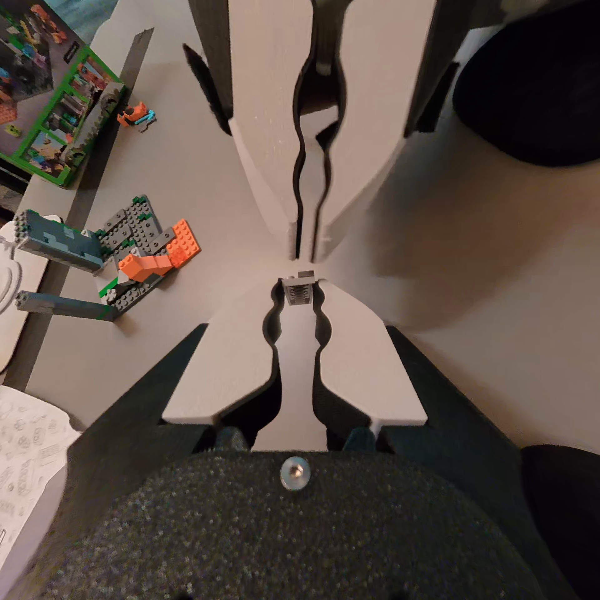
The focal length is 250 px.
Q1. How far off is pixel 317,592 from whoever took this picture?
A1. Approximately 0.036 m.

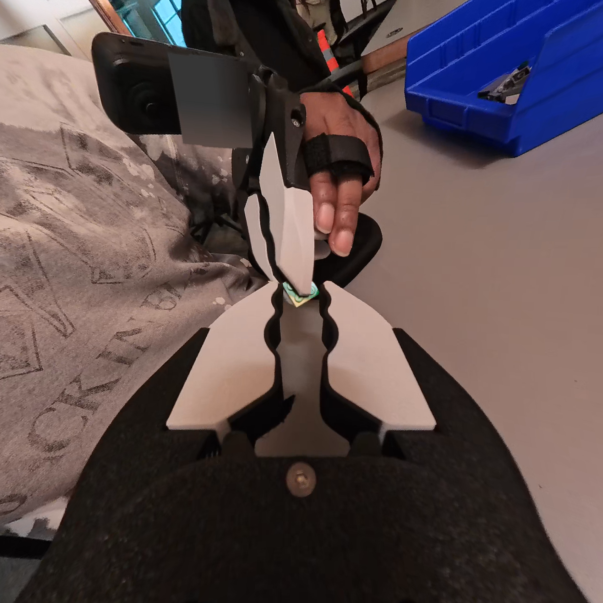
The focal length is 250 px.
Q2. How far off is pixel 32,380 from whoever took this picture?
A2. Approximately 0.165 m.

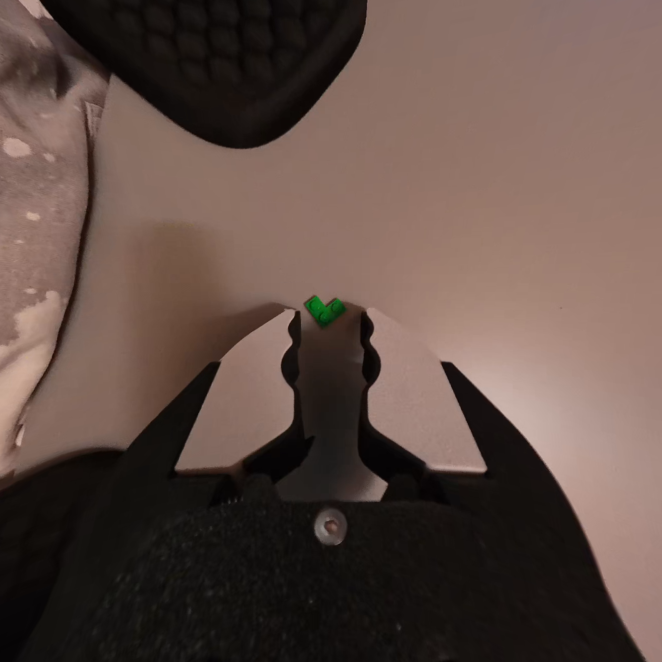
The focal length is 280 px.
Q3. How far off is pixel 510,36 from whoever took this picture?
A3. Approximately 0.148 m.

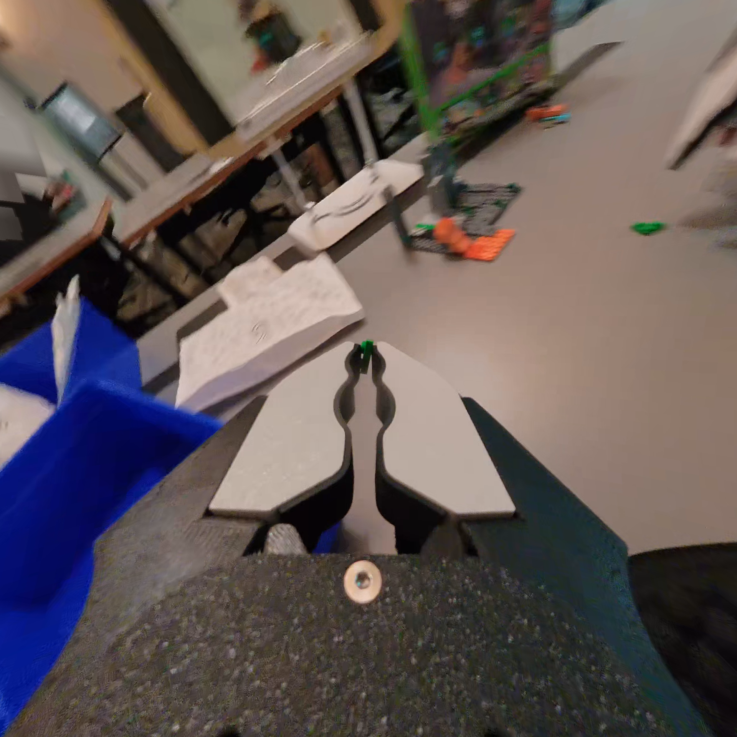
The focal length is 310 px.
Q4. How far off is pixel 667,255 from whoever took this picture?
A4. Approximately 0.253 m.

